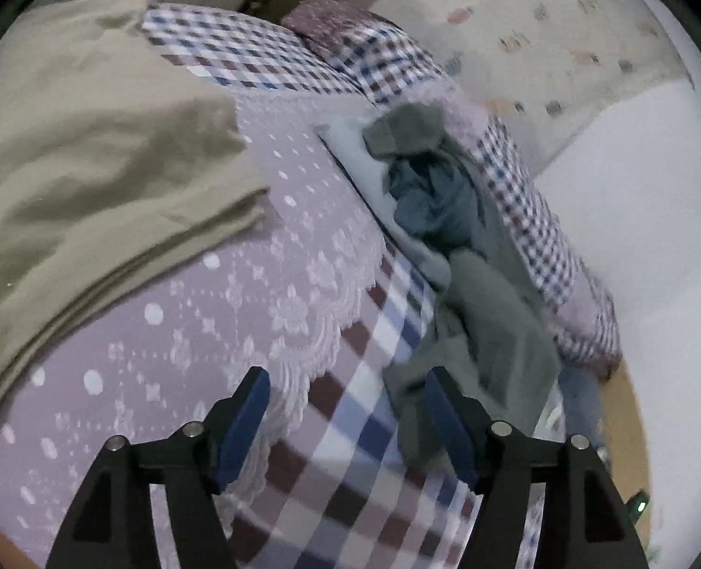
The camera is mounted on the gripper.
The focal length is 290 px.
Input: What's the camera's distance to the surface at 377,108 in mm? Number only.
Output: 594
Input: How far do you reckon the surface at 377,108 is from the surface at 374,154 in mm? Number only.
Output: 387
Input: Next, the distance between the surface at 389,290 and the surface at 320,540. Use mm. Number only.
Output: 198
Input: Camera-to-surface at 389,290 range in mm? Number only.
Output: 245
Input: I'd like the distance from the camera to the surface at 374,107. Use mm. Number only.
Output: 577
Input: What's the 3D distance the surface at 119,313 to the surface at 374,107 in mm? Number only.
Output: 663
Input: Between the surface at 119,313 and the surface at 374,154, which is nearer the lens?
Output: surface at 119,313
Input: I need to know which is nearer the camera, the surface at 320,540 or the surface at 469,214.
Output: surface at 320,540
